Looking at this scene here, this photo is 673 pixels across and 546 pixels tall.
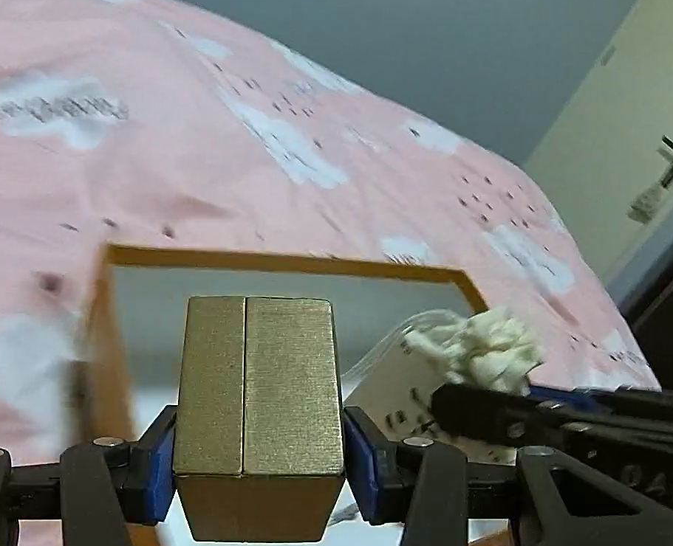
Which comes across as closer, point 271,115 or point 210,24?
point 271,115

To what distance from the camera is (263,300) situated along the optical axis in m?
0.15

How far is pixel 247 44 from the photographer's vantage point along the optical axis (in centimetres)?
112.3

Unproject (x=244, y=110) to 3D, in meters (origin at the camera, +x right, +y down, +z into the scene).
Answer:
(-0.135, -0.249, 0.806)

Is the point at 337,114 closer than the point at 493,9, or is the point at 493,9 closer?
the point at 337,114

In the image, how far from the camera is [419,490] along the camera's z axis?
0.284 feet

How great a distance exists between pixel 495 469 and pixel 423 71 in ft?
7.86

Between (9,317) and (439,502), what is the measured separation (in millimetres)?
318

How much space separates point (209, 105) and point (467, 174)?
68.8 cm

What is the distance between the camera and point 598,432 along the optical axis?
12.4cm

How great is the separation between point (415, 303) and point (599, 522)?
0.40 metres

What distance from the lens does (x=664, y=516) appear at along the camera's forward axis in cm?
6.8

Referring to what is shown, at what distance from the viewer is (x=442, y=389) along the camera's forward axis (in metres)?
0.18

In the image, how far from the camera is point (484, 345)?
182 millimetres

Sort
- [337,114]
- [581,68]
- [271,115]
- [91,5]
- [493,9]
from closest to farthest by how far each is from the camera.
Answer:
[91,5], [271,115], [337,114], [493,9], [581,68]

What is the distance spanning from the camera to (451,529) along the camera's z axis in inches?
2.90

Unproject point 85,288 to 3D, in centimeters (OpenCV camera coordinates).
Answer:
(-17.9, 1.1, 36.7)

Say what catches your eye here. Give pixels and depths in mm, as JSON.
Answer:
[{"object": "gold box", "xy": [259, 386], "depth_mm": 132}]
